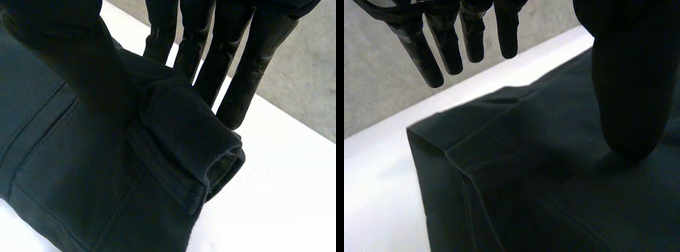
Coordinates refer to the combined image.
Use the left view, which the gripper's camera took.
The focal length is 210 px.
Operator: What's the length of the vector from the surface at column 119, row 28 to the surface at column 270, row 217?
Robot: 0.638 meters.
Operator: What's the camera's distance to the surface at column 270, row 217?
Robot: 0.370 meters.
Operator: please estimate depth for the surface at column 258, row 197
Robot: 0.393 meters.
